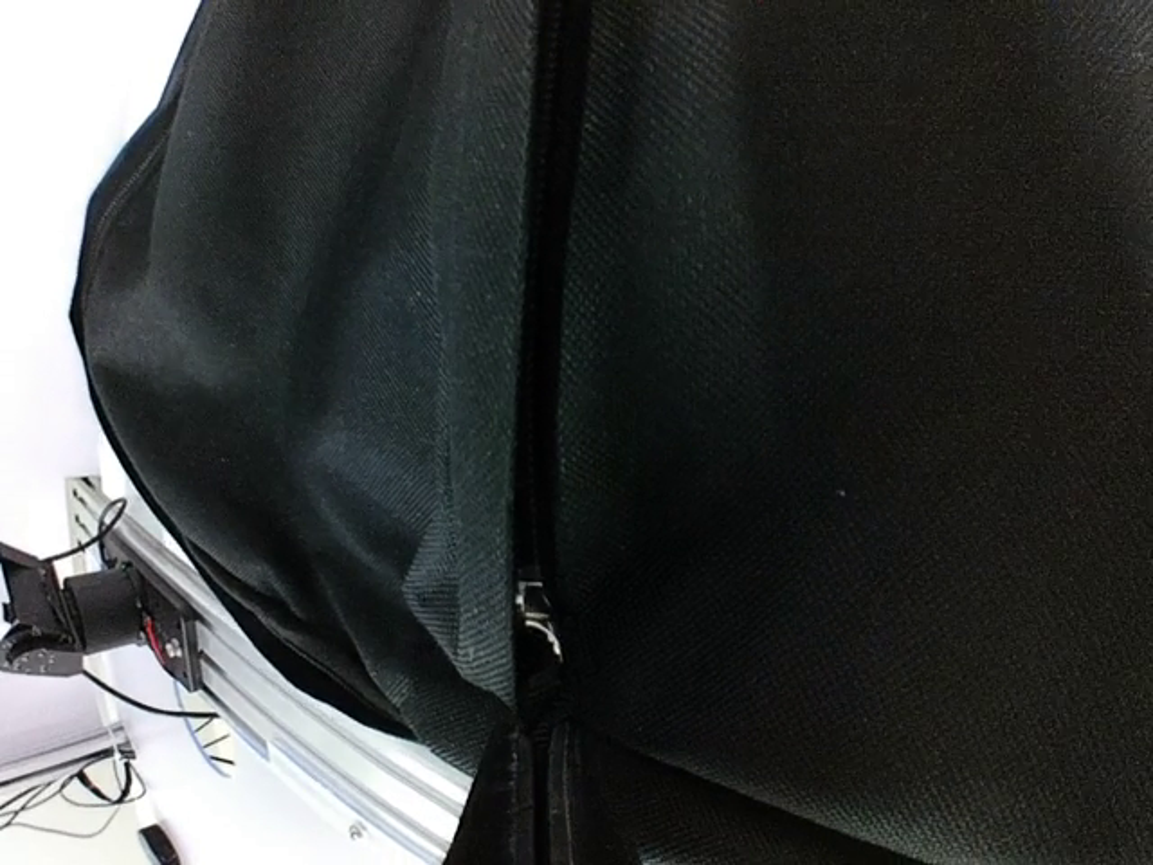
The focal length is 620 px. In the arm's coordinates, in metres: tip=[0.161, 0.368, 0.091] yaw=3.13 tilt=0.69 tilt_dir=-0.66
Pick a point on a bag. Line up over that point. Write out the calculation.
Bag: at (635, 388)
Going straight down, the gripper lands at: (651, 680)
Gap right in the image ≈ -0.006 m
Gap up in the image ≈ 0.058 m
Image right, in the arm's axes = (cos(yaw), sin(yaw)) = (cos(3.13), sin(3.13)) = (-1.000, 0.012)
Image up, in the arm's axes = (-sin(yaw), cos(yaw)) = (-0.012, -1.000)
Move = gap right * image right + gap up * image up = -0.006 * (-1.000, 0.012) + 0.058 * (-0.012, -1.000) = (0.005, -0.058) m
New position = tip + move = (0.161, 0.368) + (0.005, -0.058) = (0.166, 0.310) m
Distance to move = sqrt(0.005^2 + (-0.058)^2) = 0.058 m
Lined up before the move (within 0.02 m)? 0.058 >= 0.02, so no
